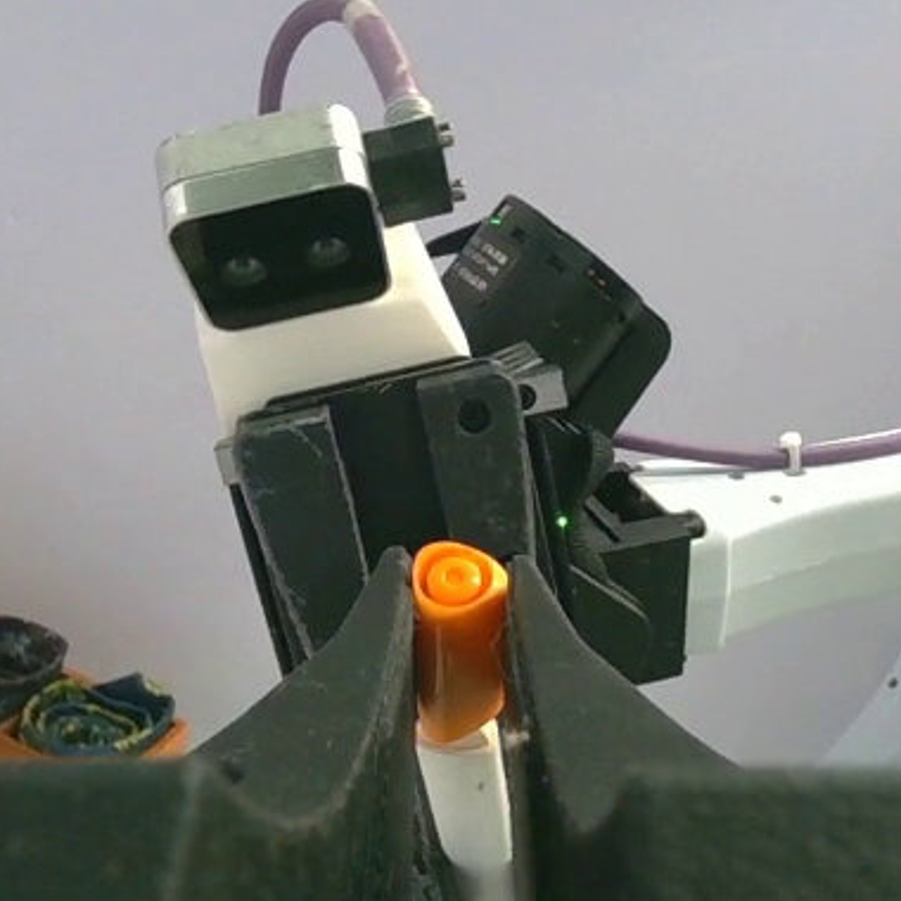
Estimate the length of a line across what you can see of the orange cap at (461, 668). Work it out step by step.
True size ≈ 2.5 cm
Edges: (461, 544), (461, 736)
Apparent size = 736 − 544 = 192 px
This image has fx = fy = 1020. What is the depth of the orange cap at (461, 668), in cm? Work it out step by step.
Depth = focal length × true size ÷ apparent size = 1020 × 2.5 ÷ 192 = 13.3 cm
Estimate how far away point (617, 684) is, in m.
0.097
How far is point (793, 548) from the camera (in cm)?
36.6
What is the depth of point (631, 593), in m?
0.336
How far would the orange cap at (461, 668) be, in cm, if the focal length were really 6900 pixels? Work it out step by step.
Depth = focal length × true size ÷ apparent size = 6900 × 2.5 ÷ 192 = 89.8 cm
